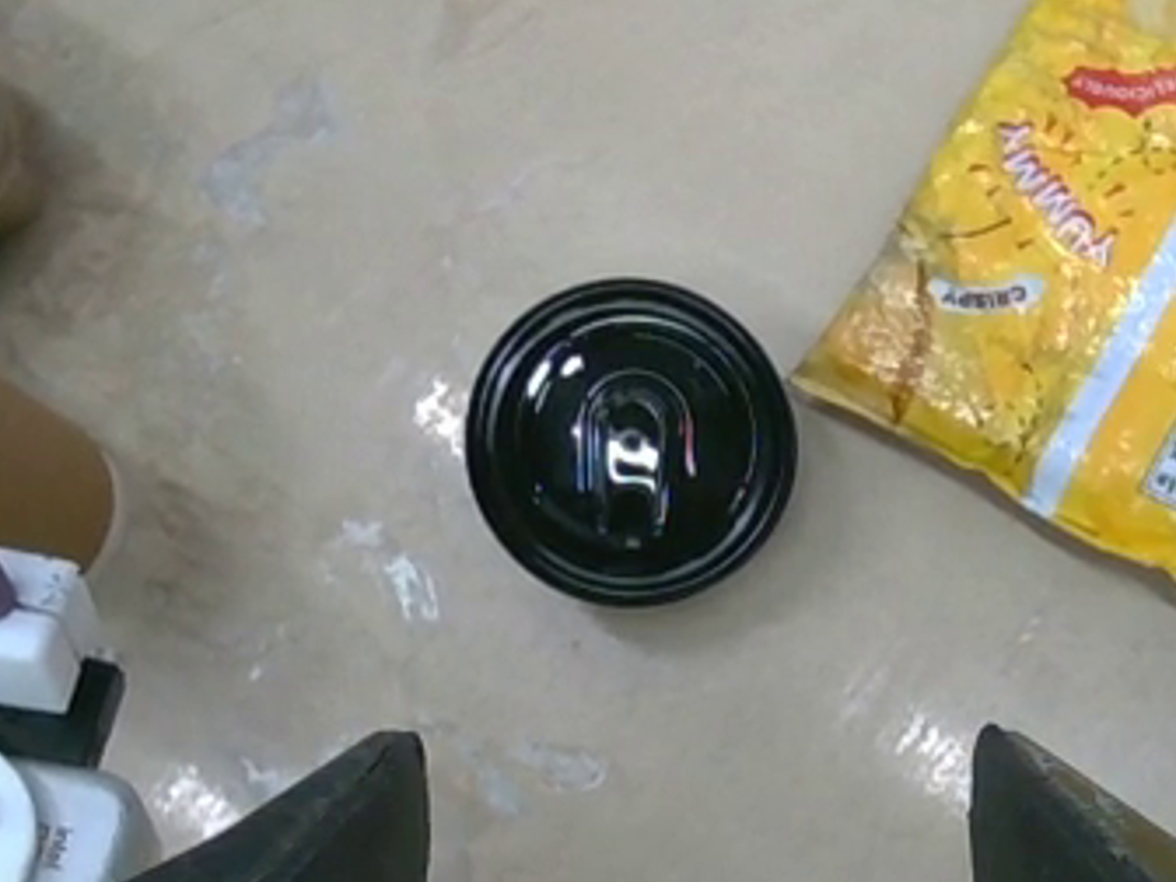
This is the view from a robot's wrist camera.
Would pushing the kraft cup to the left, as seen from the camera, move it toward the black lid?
No.
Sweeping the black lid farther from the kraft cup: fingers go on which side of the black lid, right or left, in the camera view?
Left.
